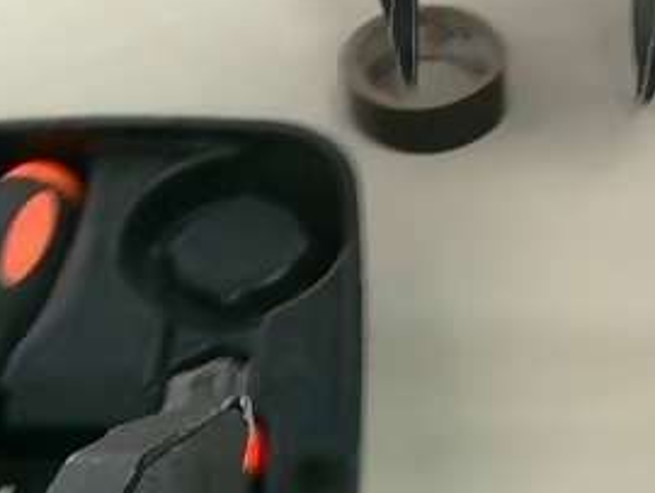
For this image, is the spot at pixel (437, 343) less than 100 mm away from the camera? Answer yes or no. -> No.
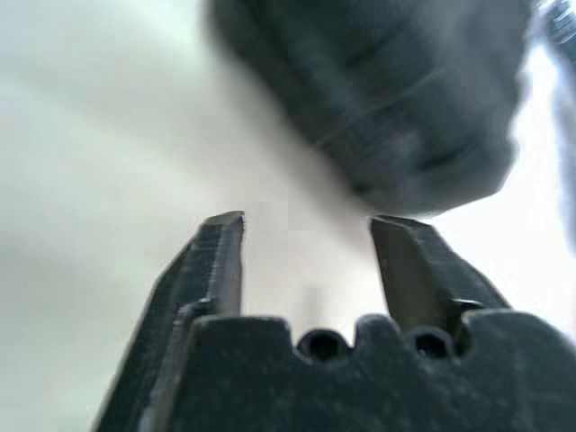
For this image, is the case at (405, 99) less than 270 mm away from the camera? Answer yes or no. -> Yes.
